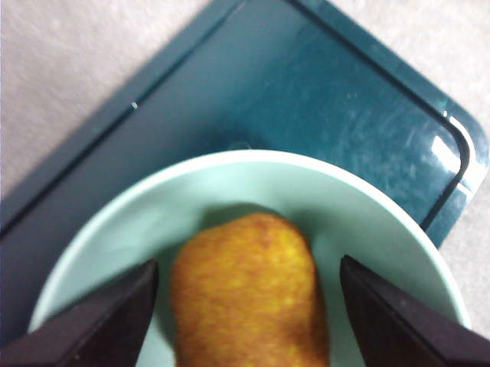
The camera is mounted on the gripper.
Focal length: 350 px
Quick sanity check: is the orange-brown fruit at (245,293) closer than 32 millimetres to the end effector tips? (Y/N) Y
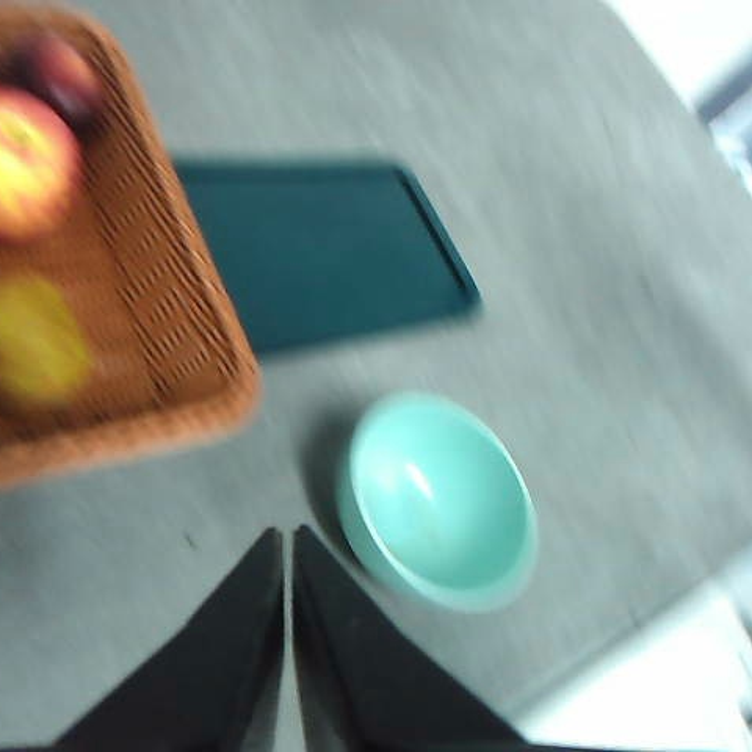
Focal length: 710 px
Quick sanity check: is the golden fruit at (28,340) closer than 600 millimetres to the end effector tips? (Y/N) Y
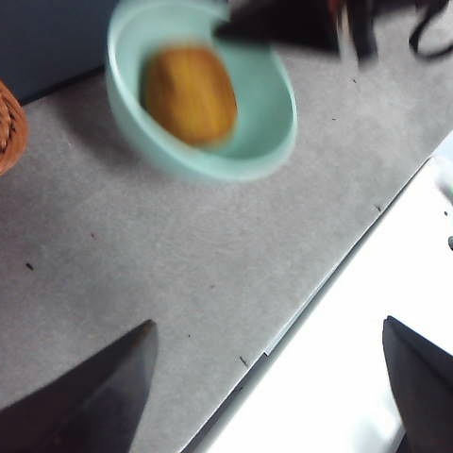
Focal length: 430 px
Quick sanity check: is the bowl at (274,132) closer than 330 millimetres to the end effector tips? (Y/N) Y
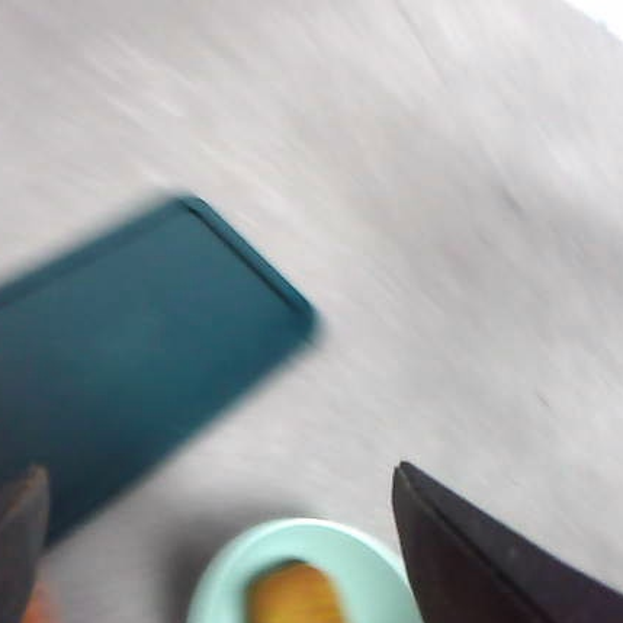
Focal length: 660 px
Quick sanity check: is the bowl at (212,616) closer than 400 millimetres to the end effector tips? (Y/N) Y
